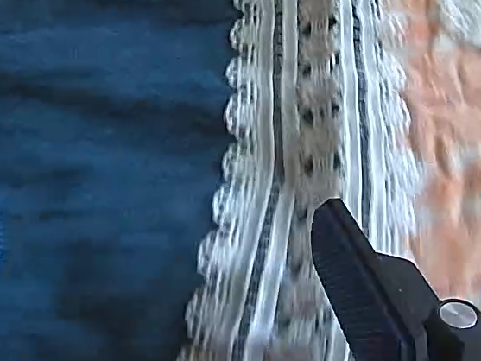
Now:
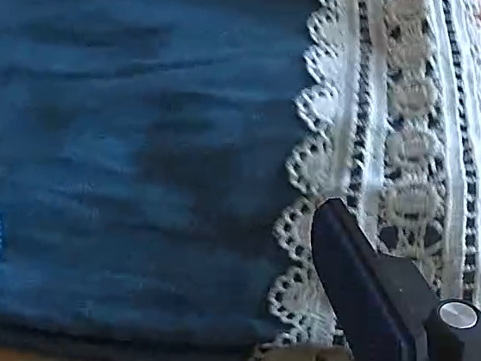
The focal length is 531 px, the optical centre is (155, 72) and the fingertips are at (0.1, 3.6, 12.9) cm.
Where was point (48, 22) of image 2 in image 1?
out of view
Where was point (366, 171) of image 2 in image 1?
[254, 325]
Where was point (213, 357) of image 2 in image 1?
out of view
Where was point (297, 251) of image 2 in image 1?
out of view
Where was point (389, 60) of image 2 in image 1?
[298, 198]
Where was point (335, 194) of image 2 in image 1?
[226, 344]
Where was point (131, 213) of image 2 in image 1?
[51, 349]
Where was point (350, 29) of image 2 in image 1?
[264, 163]
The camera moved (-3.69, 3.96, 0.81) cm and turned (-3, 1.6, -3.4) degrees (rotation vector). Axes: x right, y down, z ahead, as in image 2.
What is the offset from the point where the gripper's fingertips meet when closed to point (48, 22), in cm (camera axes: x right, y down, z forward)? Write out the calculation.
Same point in image 1: out of view, so can't triangulate
Depth ~ 19.4 cm
Right of the camera = (x - centre x) * depth / focal length = (48 - 155) * 19.4 / 531 = -3.9 cm
Down from the camera = (y - centre y) * depth / focal length = (22 - 72) * 19.4 / 531 = -1.8 cm
From the fingertips = (right, down, depth) - fingertips = (-3.9, -1.8, 19.4) - (0.1, 3.6, 12.9) = (-4.0, -5.4, 6.5) cm
Between the fingers? no
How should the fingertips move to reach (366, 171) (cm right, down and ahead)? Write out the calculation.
Same point in image 1: (254, 325)
Lens distortion: noticeable, but triangulation still works here
Without the rotation = (254, 325) rotated by (3, -1.6, 3.4) degrees = (223, 295)
Shift in x = 223 - 366 = -143 px
Pixels from centre = 223 - 155 = 68 px
Depth = (focal length * move right - pixels from centre * move ahead) / shift = (531 * (-3.69) - 68 * 0.81) / (-143) = (-1959.39 - 55.08) / (-143) = -2014.47 / (-143) = 14.1 cm
Right of the camera ~ 6.0 cm
Down from the camera ~ 2.8 cm
From the fingertips = (right, down, depth) - fingertips = (6.0, 2.8, 14.1) - (0.1, 3.6, 12.9) = (5.9, -0.8, 1.2) cm
Between the fingers? no
